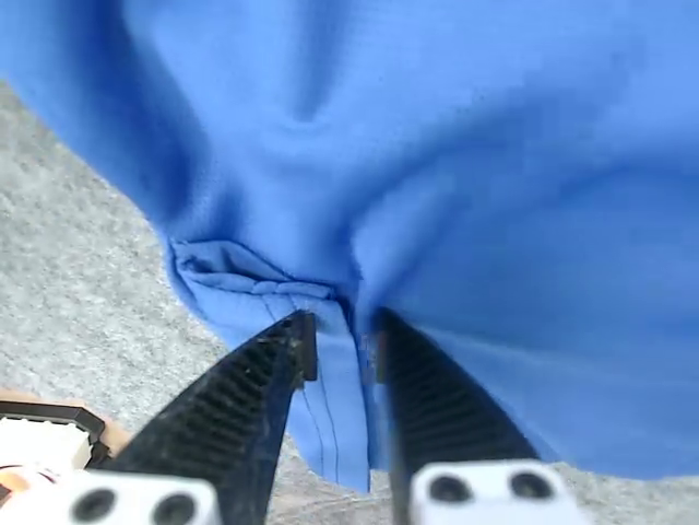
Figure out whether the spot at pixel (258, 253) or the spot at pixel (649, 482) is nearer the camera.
the spot at pixel (258, 253)

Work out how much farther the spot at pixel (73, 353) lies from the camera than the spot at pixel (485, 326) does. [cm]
6.5 centimeters

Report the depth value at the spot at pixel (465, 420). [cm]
9.2 centimeters

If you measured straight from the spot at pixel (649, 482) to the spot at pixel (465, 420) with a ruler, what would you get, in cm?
12.7 centimeters

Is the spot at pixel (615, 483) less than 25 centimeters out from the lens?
yes

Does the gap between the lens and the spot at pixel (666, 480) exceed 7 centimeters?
yes

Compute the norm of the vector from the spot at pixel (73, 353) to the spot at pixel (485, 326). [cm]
16.0 centimeters

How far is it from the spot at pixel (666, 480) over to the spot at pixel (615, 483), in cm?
1.6 centimeters

